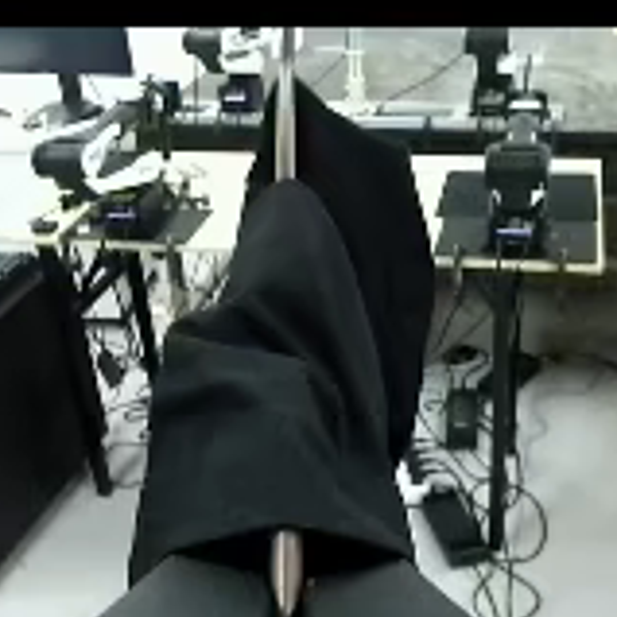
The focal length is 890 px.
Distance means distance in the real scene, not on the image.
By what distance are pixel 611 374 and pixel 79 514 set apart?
5.927 feet

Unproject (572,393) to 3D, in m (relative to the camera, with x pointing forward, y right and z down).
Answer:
(2.942, 0.868, 0.282)

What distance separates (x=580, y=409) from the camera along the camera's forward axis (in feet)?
9.361

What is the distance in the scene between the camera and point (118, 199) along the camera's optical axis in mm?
2178

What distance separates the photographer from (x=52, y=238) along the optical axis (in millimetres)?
2117

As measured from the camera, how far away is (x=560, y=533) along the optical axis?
2313mm

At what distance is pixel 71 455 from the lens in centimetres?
250.8

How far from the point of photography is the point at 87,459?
2611mm

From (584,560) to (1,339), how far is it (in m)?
1.546

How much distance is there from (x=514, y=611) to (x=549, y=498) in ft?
1.541

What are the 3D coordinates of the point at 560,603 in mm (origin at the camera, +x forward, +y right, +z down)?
(2082, 602, 703)

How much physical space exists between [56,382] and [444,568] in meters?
1.142

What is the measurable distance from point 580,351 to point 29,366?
1930 mm

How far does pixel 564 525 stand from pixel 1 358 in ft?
4.959

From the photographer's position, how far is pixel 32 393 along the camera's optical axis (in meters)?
2.292

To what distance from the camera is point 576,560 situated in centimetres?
221.4

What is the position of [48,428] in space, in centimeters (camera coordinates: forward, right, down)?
(238.1, -70.8, 32.6)

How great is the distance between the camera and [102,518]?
2.454 meters
